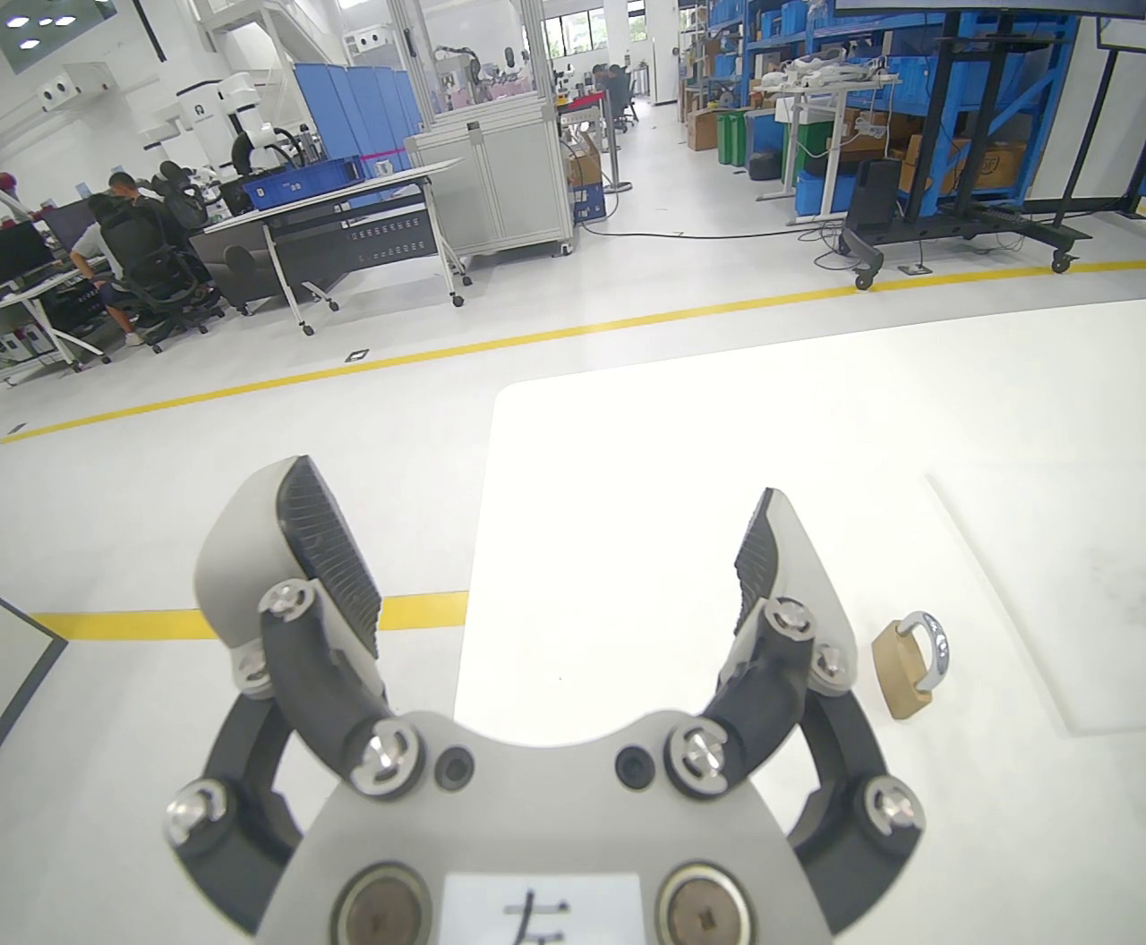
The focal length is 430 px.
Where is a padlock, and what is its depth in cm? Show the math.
Location: (912, 667)
Edges: (898, 620), (928, 703)
Size in the image = √((928 - 898)² + (703 - 620)²) = 88 px
Real size ≈ 4.3 cm
Distance = focal length × real size / size in the image = 430 × 4.3 / 88 = 21.0 cm
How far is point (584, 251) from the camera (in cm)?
291.3
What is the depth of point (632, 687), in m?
0.266
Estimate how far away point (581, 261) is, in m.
2.798
